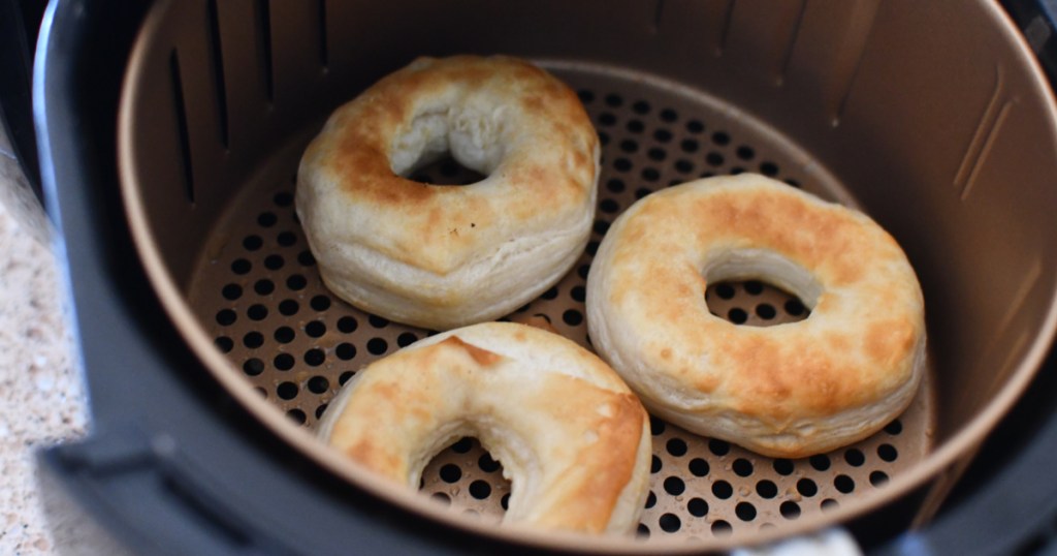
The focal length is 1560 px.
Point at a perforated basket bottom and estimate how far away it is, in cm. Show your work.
Position in the image: (463, 475)
Opposite edges: (199, 269), (928, 385)
Span in pixels = √((928 - 199)² + (385 - 269)²) = 738 px
Real span ≈ 18.9 cm
Distance from the camera = focal length × real span / span in pixels = 1560 × 18.9 / 738 = 40.0 cm
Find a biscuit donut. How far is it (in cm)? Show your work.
Position in the image: (758, 362)
Opposite edges: (593, 264), (923, 369)
Span in pixels = √((923 - 593)² + (369 - 264)²) = 346 px
Real span ≈ 8.5 cm
Distance from the camera = focal length × real span / span in pixels = 1560 × 8.5 / 346 = 38.3 cm
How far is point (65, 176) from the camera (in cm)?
31.1
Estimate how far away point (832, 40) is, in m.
0.421
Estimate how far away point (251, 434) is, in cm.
30.2
